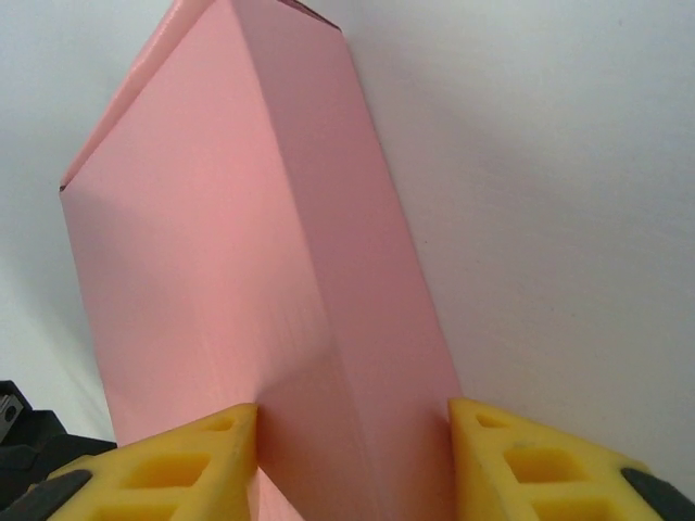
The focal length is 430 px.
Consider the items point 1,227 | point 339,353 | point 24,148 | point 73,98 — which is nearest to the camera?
point 339,353

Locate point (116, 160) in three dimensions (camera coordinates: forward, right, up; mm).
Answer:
(115, -64, 27)

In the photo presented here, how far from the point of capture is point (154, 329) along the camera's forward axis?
0.112 metres

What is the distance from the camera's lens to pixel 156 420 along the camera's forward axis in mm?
117

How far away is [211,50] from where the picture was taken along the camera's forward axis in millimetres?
84

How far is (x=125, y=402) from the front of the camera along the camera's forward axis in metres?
0.131

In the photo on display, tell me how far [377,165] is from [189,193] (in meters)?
0.043

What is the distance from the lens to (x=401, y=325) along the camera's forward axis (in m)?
0.086

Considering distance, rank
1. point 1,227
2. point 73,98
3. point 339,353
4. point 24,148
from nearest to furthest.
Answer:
point 339,353 → point 73,98 → point 24,148 → point 1,227

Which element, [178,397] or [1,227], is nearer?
[178,397]

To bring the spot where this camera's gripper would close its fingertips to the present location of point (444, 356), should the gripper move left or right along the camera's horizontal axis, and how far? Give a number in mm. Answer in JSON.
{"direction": "right", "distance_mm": 21}

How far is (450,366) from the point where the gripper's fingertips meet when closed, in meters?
0.025

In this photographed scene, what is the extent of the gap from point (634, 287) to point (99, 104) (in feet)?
0.787

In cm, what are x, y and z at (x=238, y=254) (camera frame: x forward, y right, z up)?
(8.6, -2.2, 0.1)

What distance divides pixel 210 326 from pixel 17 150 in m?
0.305

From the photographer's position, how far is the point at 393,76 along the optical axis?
0.349ft

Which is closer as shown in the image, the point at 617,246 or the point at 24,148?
the point at 617,246

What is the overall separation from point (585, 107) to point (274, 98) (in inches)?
2.34

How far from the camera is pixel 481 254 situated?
9.5 centimetres

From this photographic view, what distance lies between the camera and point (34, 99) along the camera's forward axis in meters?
0.273

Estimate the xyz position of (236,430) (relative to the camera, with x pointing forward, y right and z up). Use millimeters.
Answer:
(76, -21, -31)

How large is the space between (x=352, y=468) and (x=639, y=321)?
0.058m

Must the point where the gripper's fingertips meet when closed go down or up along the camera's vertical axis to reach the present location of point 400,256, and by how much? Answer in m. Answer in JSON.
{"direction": "up", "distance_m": 0.036}

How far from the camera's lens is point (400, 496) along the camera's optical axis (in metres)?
0.071

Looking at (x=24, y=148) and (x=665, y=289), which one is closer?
(x=665, y=289)

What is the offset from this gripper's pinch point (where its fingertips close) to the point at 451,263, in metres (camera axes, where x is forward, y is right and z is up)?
(0.006, 0.023, 0.035)

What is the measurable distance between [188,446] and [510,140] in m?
0.086
